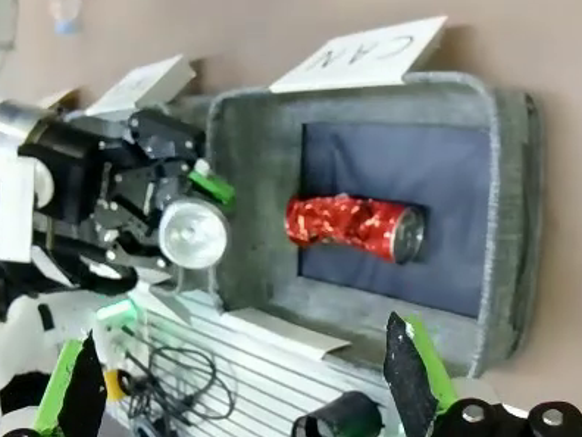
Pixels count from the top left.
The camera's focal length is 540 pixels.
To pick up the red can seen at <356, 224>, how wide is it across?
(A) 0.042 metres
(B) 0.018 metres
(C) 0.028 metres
(A) 0.042 metres
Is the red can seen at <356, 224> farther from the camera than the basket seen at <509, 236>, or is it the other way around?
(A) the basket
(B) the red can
(B) the red can
